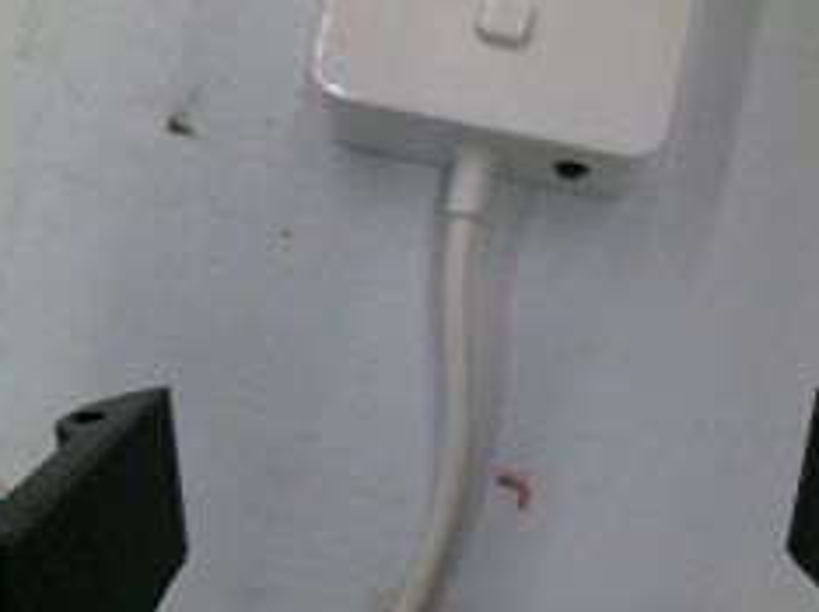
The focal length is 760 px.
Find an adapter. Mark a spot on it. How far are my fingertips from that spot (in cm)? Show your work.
Where the fingertips would meet: pixel (484, 470), depth ≈ 11.4 cm
Adapter: pixel (537, 78), depth ≈ 17.8 cm
Forward = object depth − fingertip depth = 17.8 − 11.4 = 6.4 cm
Right of the fingertips ≈ 1.8 cm
Down from the fingertips ≈ -8.8 cm
Distance = √(forward² + right² + down²) = √(6.4² + 1.8² + (-8.8)²) = 11.0 cm
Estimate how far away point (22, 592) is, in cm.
6.8
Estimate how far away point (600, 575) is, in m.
0.20
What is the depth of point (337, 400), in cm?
20.6
